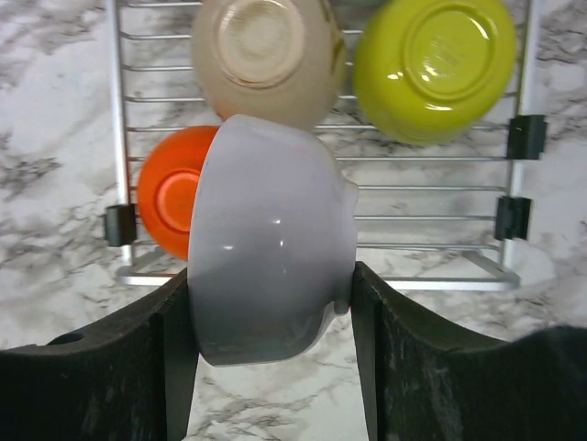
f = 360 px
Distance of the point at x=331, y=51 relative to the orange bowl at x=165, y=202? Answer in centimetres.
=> 14.6
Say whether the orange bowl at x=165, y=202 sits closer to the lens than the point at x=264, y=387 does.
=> yes
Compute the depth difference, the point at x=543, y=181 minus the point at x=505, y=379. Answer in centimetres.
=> 28.2
